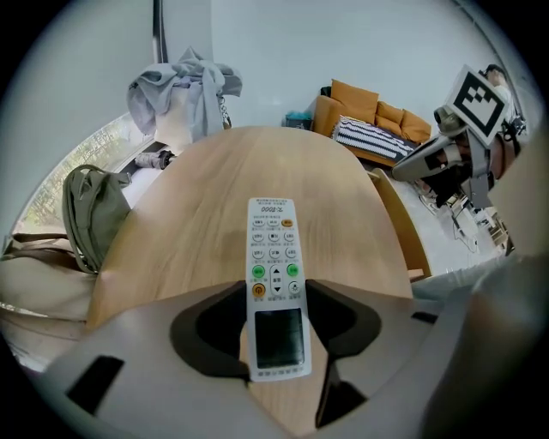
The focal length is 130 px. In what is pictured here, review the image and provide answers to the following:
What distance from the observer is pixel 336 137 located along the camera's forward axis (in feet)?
2.751

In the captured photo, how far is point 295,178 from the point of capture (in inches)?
9.28

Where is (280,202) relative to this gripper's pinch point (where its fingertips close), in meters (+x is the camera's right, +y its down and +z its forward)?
(-0.002, -0.068, 0.006)

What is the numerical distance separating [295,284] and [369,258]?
12.8cm

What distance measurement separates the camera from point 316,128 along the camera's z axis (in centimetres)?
106.1

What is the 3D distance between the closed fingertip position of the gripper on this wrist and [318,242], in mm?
76

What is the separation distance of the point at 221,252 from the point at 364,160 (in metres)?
1.629

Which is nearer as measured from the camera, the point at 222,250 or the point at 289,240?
the point at 289,240

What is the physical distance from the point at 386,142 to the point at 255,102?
1.279m

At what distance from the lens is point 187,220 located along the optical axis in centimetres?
17.4

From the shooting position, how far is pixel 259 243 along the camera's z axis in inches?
3.95

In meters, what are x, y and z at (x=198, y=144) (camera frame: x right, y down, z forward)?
(-0.230, -0.225, 0.329)

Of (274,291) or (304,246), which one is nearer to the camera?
(274,291)

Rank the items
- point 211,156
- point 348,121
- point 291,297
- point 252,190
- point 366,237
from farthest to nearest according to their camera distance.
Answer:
point 348,121, point 211,156, point 252,190, point 366,237, point 291,297

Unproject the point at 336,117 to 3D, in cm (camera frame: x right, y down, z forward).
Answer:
(44.7, -72.9, 74.6)

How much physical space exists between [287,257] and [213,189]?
183mm

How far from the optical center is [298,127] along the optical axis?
1186 millimetres

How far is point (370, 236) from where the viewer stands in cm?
17.0

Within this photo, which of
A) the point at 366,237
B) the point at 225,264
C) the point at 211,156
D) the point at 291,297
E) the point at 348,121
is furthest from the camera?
the point at 348,121

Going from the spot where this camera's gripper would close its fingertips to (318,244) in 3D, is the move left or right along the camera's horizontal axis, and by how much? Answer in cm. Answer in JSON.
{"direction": "right", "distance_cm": 4.9}

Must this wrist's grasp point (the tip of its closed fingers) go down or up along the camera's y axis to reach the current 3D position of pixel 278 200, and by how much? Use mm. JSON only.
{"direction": "up", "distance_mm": 70}

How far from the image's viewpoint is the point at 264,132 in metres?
0.378

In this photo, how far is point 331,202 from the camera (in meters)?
0.205

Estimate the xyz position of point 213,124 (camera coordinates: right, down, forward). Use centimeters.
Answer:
(-20.4, -31.3, 35.3)

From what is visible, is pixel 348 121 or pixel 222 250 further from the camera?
pixel 348 121

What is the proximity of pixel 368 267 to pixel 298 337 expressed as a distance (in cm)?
13.1

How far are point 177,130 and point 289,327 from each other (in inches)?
23.97
